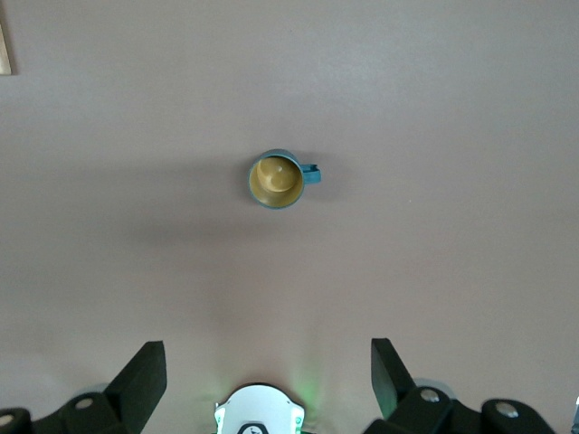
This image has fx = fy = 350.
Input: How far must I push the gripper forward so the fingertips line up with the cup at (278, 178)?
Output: Approx. 43.6 cm
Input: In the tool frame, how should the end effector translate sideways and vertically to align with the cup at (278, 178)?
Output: Left 0.8 cm, then up 7.7 cm
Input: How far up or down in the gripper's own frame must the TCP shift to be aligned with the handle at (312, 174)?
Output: Up 8.3 cm
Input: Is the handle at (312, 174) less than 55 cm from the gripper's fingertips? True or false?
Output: True
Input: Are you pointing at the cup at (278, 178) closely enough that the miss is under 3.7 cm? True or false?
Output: False
